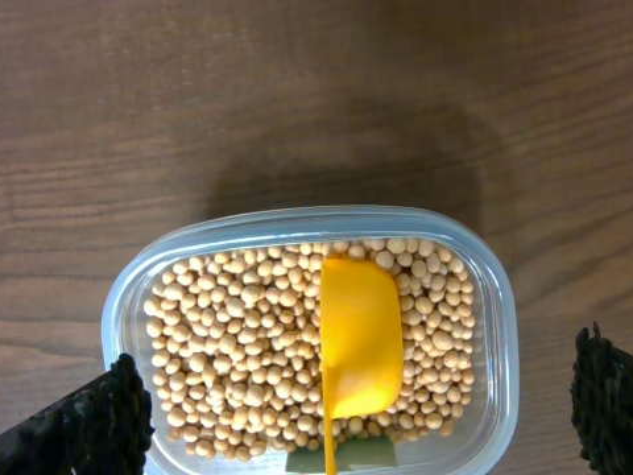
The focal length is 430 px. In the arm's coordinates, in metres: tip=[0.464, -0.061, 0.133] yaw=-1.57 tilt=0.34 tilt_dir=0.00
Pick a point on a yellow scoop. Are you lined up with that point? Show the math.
Yellow scoop: at (360, 309)
Going straight down, the gripper lands at: (347, 310)
Error right in the image ≈ 0.005 m
Error up in the image ≈ 0.000 m
Image right, in the arm's axes = (cos(yaw), sin(yaw)) = (cos(-1.57), sin(-1.57)) = (0.001, -1.000)
Image up, in the arm's axes = (-sin(yaw), cos(yaw)) = (1.000, 0.001)
Move = error right × image right + error up × image up = 0.005 × (0.001, -1.000) + 0.000 × (1.000, 0.001) = (0.000, -0.005) m
Target = tip + move = (0.464, -0.061) + (0.000, -0.005) = (0.464, -0.066) m
Distance to move = √(0.000² + (-0.005)²) = 0.005 m
Lined up (within 0.02 m)? 0.005 < 0.02, so yes
